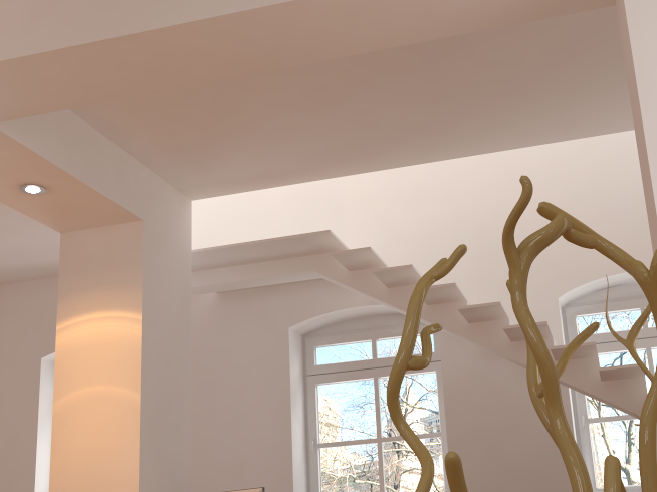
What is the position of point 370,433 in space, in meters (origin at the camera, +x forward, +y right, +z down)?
(9.31, 0.44, 1.97)

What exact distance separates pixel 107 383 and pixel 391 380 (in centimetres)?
540

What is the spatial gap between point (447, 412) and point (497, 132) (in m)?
2.36

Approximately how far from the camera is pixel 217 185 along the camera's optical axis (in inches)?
261

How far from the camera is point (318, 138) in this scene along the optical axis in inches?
234

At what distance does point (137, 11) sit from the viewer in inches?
159

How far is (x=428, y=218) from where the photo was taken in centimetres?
756

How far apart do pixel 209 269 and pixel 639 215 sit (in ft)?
11.5

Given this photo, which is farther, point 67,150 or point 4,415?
point 4,415

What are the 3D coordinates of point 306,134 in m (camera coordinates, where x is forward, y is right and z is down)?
(5.88, -0.14, -0.73)

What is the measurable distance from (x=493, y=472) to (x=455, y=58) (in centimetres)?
335

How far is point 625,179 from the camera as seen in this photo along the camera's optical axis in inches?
280

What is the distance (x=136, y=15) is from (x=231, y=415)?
4.33 metres

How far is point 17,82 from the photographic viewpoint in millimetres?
4376

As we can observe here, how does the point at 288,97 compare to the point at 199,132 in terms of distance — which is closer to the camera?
the point at 288,97

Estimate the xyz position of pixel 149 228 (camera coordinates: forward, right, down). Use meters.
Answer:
(6.20, -1.22, -0.12)

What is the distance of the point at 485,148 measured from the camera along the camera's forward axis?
6.17 meters

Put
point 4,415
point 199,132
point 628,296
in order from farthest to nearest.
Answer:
point 4,415 > point 628,296 > point 199,132

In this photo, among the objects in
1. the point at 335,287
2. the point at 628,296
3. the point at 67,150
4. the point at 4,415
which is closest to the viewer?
the point at 67,150

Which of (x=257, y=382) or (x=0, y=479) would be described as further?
(x=0, y=479)

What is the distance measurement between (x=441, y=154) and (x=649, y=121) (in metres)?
3.13

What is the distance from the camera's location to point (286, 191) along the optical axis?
26.5 ft

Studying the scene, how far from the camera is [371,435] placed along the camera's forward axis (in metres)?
9.30
